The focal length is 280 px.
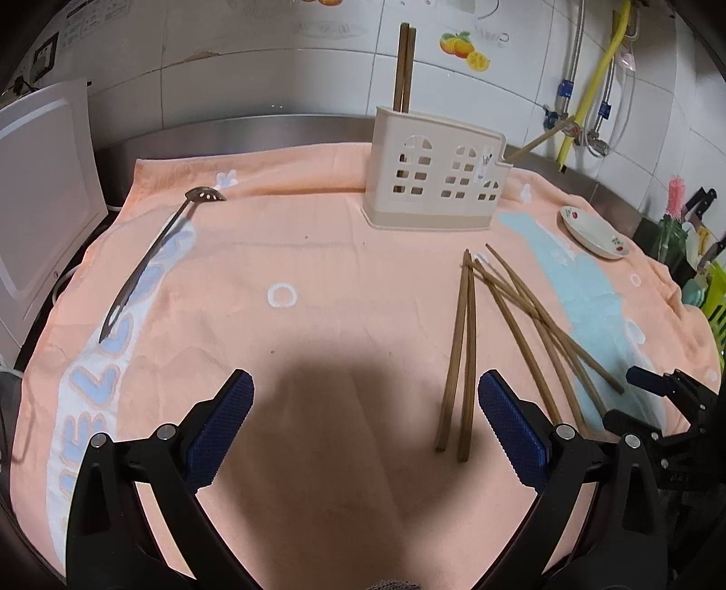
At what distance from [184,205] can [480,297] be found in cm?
34.6

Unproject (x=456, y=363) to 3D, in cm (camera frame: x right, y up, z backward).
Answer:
(6.9, -5.4, -20.2)

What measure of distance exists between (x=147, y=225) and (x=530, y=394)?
1.406 feet

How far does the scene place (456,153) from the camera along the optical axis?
0.914ft

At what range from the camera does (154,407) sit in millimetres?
136

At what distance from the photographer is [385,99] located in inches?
14.08

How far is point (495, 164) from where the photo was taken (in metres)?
0.303

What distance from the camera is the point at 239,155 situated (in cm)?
34.3

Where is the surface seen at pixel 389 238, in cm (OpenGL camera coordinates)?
(2.8, 6.3, -31.8)

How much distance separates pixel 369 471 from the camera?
137 millimetres

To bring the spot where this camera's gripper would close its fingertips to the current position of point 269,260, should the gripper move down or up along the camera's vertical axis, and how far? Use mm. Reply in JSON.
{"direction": "up", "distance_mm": 66}

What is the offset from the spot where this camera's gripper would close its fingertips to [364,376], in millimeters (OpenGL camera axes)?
(-1, -22, -54)

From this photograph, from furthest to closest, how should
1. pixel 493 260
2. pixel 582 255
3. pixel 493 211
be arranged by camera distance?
1. pixel 582 255
2. pixel 493 211
3. pixel 493 260

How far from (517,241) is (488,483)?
34.8 centimetres

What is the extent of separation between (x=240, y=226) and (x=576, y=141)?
704 mm

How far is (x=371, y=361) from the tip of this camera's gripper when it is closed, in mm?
66

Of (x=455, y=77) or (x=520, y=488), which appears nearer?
(x=520, y=488)

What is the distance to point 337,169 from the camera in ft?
1.215

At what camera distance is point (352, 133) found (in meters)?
0.366

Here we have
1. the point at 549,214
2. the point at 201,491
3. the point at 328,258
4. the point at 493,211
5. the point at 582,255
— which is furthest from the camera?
the point at 549,214

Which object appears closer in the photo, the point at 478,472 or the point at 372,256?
the point at 478,472

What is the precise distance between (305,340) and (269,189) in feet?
0.839

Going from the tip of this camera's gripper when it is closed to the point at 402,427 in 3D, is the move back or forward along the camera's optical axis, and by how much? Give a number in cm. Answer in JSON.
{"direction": "forward", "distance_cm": 3.0}

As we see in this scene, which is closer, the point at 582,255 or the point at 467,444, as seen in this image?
the point at 467,444

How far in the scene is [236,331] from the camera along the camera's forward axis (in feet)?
0.636

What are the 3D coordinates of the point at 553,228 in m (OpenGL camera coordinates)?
(0.374, 0.130, -0.455)

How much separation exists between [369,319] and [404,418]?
86mm
